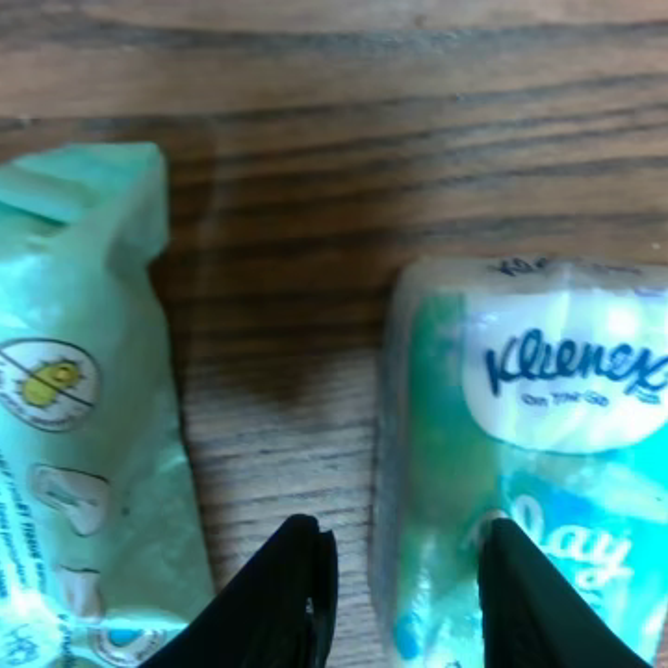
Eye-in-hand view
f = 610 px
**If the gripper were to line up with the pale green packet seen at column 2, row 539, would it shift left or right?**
left

